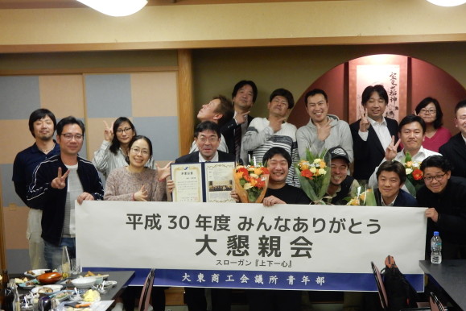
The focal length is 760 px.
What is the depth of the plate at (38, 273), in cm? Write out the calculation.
Edges: (23, 272), (48, 271)
Real size ≈ 15.9 cm
Size in the image = √((48 - 23)² + (272 - 271)²) = 25 px
Distance = focal length · real size / size in the image = 760 · 15.9 / 25 = 483.4 cm
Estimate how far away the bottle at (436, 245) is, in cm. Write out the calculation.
Edges: (436, 231), (436, 264)
Real size ≈ 20.9 cm
Size in the image = 264 - 231 = 33 px
Distance = focal length · real size / size in the image = 760 · 20.9 / 33 = 481.3 cm
